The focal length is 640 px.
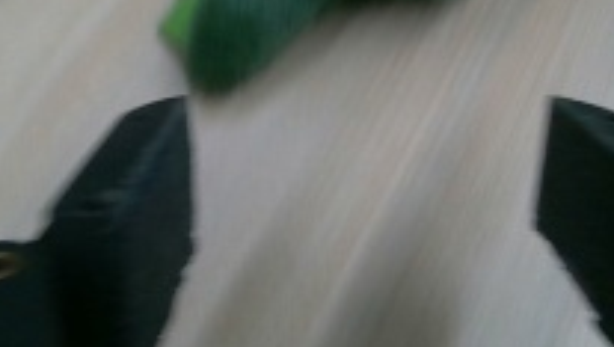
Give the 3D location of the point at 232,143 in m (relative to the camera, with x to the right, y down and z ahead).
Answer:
(-0.016, -0.007, 0.140)

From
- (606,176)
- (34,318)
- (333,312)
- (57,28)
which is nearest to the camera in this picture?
(34,318)

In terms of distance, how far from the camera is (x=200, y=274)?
0.129 m

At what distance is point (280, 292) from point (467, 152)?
0.166 feet

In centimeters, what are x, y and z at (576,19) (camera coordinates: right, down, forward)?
(6.8, -3.9, 15.7)

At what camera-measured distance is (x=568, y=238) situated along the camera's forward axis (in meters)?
0.095

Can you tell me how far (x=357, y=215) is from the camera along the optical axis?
13.5cm

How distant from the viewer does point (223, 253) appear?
13.1 centimetres

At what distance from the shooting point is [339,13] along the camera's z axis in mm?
155

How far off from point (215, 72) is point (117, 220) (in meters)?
0.078

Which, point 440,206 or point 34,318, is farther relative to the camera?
point 440,206

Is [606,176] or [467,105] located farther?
[467,105]

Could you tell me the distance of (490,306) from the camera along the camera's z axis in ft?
0.422

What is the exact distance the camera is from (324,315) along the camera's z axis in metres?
0.127

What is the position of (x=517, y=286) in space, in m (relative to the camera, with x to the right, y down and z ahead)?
(0.042, 0.022, 0.130)

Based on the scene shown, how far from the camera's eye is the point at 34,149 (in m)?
0.138

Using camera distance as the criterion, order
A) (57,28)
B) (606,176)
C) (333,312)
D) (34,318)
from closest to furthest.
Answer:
(34,318), (606,176), (333,312), (57,28)

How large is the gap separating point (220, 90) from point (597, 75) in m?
0.089

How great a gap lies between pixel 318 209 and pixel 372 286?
1.9 cm

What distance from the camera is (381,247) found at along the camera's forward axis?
0.434 ft

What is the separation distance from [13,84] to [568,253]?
12.0 centimetres

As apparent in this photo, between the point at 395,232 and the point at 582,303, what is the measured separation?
0.127 ft
